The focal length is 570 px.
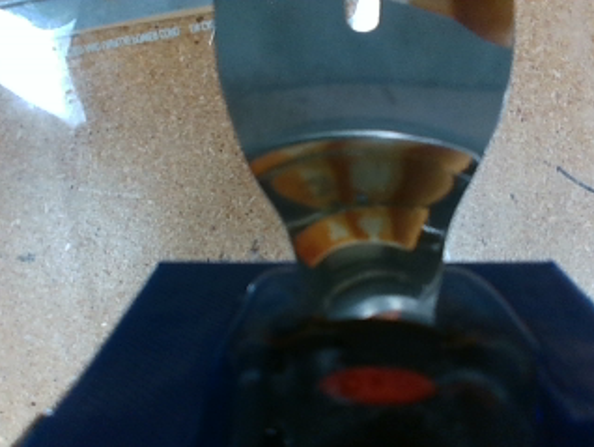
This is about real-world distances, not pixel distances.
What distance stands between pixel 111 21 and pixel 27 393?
15.4 centimetres

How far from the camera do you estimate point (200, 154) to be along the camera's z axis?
8.96 inches

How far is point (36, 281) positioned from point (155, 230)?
51 millimetres

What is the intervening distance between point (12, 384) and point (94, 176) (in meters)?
0.090

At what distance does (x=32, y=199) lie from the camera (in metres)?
0.227

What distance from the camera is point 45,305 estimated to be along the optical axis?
0.230m

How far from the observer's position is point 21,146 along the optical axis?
0.225m

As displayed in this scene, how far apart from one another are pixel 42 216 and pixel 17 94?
0.048 m

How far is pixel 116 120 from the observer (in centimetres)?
22.6

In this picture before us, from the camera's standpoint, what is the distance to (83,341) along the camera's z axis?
232 millimetres

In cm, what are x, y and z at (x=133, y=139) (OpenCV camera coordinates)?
(-6.4, -3.3, 22.6)

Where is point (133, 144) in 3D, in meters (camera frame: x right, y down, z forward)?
(-0.064, -0.031, 0.226)

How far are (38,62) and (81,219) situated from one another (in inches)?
2.45

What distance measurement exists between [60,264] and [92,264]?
0.48 inches

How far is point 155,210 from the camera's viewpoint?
0.229 metres

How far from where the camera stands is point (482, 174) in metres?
0.231

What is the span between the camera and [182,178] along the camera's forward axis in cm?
22.8

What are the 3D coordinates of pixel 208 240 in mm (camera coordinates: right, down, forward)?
(-36, 7, 230)
